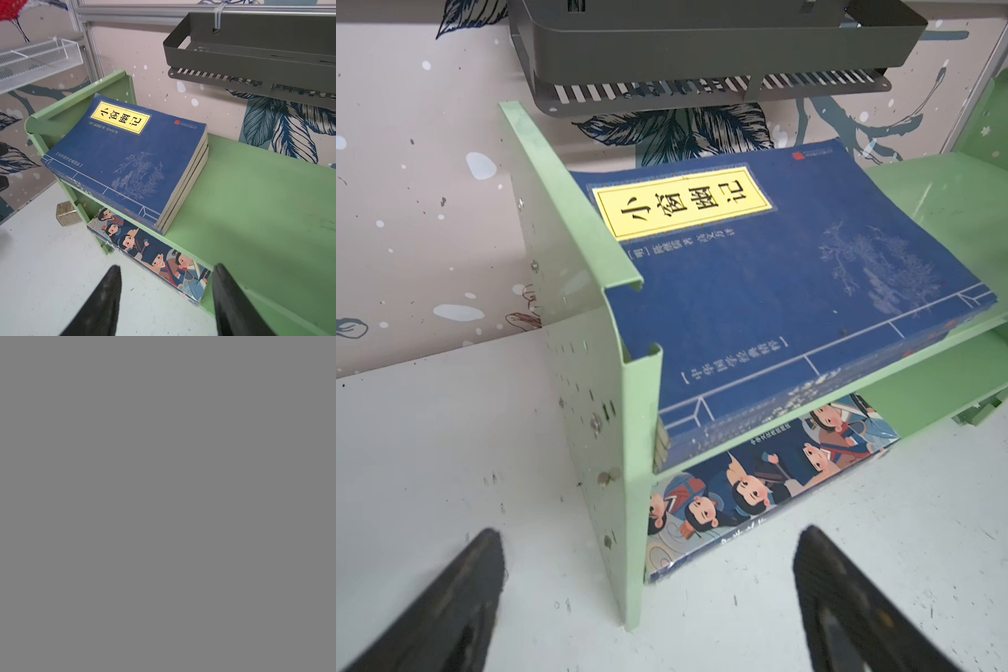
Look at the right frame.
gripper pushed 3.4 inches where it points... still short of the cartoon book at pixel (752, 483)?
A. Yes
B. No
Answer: A.
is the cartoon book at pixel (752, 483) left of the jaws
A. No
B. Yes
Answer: A.
